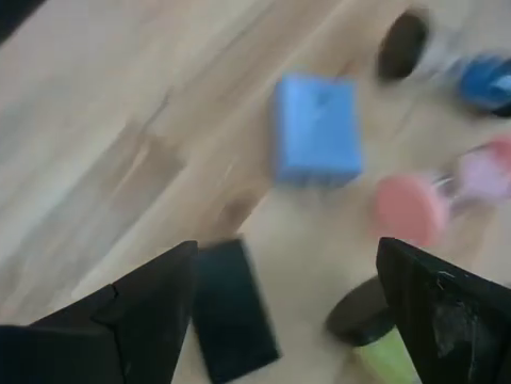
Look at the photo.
left/right shift for the black clip at (232, 310) ... left: 23 millimetres
end effector approach offset of the black clip at (232, 310) ... 36 millimetres
